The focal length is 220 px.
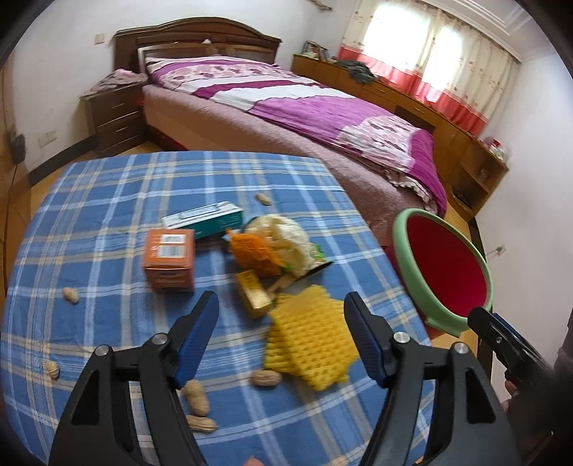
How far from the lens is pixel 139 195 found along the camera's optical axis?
0.270m

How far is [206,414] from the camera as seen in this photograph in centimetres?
12.6

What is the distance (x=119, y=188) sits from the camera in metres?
0.271

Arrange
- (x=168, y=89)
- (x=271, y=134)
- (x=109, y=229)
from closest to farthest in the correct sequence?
(x=109, y=229) < (x=271, y=134) < (x=168, y=89)

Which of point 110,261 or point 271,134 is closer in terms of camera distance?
point 110,261

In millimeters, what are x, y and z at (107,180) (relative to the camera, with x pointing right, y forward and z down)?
(-298, 275, -96)

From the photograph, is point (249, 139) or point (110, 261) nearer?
point (110, 261)

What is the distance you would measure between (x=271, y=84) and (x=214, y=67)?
55.3cm

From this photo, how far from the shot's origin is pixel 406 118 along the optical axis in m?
2.269

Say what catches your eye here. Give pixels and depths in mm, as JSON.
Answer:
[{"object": "counter", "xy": [107, 201], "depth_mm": 248}]

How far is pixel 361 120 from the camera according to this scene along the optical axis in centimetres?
105.1

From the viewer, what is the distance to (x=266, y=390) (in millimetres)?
158

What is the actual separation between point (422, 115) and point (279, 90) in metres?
2.103

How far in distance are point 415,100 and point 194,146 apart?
2.719 metres

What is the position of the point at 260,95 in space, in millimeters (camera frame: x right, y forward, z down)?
(-122, 985, -743)

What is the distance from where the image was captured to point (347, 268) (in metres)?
0.274

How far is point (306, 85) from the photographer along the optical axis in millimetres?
1669
